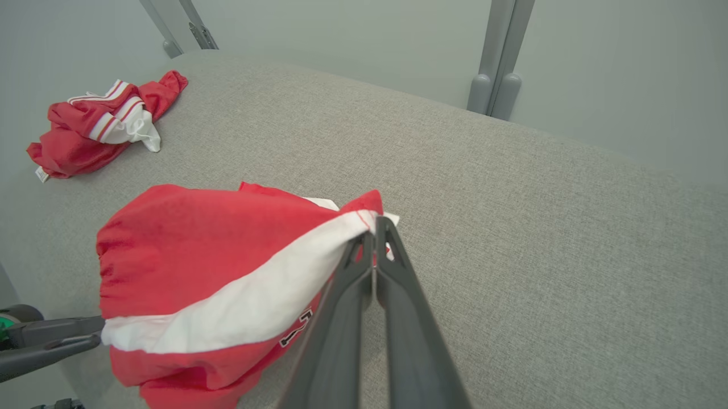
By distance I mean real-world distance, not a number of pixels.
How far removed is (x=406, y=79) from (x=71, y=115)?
59.7 cm

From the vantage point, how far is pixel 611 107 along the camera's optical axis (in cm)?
48.9

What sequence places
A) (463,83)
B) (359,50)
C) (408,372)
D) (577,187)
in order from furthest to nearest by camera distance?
(359,50), (463,83), (577,187), (408,372)

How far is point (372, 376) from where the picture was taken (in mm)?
188

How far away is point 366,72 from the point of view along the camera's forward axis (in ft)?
2.342

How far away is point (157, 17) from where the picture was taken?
819mm

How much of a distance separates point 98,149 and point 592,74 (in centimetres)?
75.6

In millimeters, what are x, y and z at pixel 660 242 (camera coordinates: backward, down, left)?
(-217, 32, -238)

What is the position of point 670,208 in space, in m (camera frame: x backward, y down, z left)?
(-0.233, 0.004, -0.266)

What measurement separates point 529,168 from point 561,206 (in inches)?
1.89

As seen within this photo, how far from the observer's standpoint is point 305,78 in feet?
1.383

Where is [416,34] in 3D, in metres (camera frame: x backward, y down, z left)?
(-0.568, -0.344, -0.106)

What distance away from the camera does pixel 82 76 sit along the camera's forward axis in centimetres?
72.2

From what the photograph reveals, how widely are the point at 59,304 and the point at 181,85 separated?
1.112ft

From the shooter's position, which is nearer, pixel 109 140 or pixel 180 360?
pixel 180 360

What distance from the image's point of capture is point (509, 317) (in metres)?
0.199

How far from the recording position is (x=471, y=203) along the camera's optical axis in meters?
0.255

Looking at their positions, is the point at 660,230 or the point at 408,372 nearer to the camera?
the point at 408,372

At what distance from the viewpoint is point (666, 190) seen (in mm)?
245

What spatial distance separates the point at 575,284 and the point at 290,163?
0.280m

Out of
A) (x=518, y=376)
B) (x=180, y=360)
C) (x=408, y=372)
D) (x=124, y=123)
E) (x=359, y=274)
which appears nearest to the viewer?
(x=408, y=372)

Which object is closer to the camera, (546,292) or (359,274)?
(359,274)

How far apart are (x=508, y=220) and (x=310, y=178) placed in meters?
0.192
